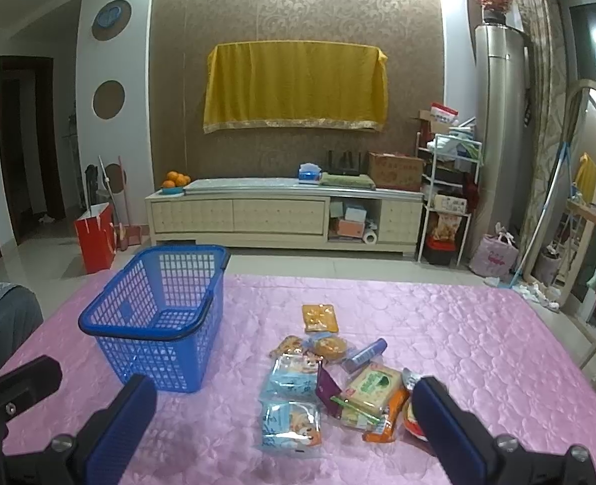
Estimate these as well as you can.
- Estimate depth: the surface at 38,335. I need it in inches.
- Approx. 16.9 inches.
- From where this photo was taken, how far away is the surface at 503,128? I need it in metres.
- Approx. 1.465 metres.
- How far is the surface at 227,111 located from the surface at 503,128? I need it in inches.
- Approx. 67.4 inches.
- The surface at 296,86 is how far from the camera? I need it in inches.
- Approx. 68.8 inches.
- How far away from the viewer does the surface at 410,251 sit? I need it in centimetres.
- Approx. 184.9 centimetres.
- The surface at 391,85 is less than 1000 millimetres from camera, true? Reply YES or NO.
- NO.
